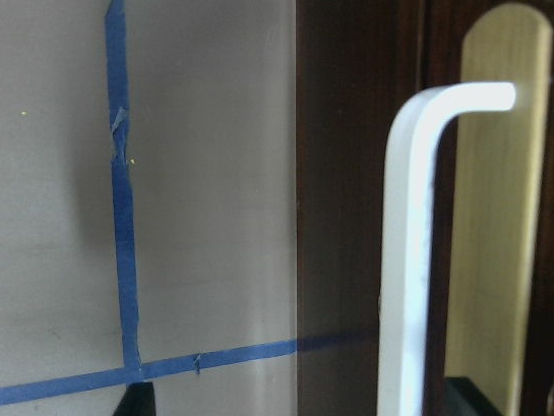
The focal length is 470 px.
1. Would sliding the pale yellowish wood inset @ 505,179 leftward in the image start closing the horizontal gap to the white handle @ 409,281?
Yes
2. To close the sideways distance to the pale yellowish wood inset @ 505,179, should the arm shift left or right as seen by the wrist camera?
Right
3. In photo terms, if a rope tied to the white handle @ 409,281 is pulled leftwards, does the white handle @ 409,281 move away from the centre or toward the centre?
Toward the centre
